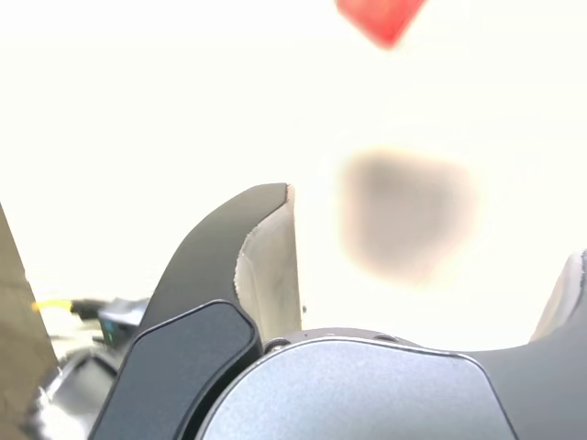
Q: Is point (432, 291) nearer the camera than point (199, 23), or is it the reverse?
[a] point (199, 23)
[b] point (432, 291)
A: [a] point (199, 23)
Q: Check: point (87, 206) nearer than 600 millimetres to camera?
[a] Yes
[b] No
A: [a] Yes
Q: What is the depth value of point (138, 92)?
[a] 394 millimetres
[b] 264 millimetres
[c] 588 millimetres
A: [b] 264 millimetres
